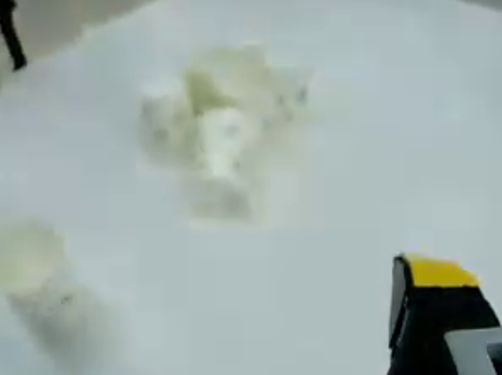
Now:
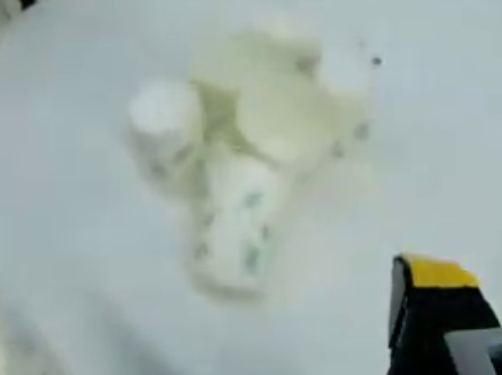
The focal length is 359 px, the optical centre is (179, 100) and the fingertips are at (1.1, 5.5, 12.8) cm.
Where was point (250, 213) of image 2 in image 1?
[231, 140]
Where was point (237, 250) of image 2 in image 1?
[225, 157]
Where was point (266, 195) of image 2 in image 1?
[241, 127]
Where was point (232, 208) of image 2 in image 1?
[217, 137]
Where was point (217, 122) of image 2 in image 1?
[202, 102]
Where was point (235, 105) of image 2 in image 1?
[213, 79]
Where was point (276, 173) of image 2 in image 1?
[246, 112]
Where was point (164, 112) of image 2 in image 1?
[164, 89]
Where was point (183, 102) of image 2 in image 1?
[176, 83]
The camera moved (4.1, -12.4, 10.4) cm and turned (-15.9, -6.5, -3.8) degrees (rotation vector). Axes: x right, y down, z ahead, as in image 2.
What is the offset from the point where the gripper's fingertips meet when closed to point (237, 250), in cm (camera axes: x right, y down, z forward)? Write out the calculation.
In image 1: (225, 157)
Lens distortion: large, but it mostly cancels out here
Without the rotation = (225, 157) rotated by (15.9, 6.5, 3.8) degrees = (266, 61)
Parallax in y = 61 − 250 = -189 px
Pixels from centre = 61 − 100 = -39 px
Depth = (focal length × move down − pixels from centre × move ahead) / parallax = (359 × (-12.4) − (-39) × 10.4) / (-189) = (-4451.6 − (-405.6)) / (-189) = -4046 / (-189) = 21.4 cm
Right of the camera ≈ 3.7 cm
Down from the camera ≈ 9.7 cm
From the fingertips = (right, down, depth) − fingertips = (3.7, 9.7, 21.4) − (1.1, 5.5, 12.8) = (2.6, 4.2, 8.6) cm
Would the fingertips close on that exact spot? no
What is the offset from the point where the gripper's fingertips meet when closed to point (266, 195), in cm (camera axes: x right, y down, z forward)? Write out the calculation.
In image 1: (241, 127)
Lens distortion: small
Without the rotation = (241, 127) rotated by (15.9, 6.5, 3.8) degrees = (287, 31)
Parallax in y = 31 − 195 = -164 px
Pixels from centre = 31 − 100 = -69 px
Depth = (focal length × move down − pixels from centre × move ahead) / parallax = (359 × (-12.4) − (-69) × 10.4) / (-164) = (-4451.6 − (-717.6)) / (-164) = -3734 / (-164) = 22.8 cm
Right of the camera ≈ 5.8 cm
Down from the camera ≈ 6.3 cm
From the fingertips = (right, down, depth) − fingertips = (5.8, 6.3, 22.8) − (1.1, 5.5, 12.8) = (4.7, 0.8, 10.0) cm
Would the fingertips close on that exact spot? no
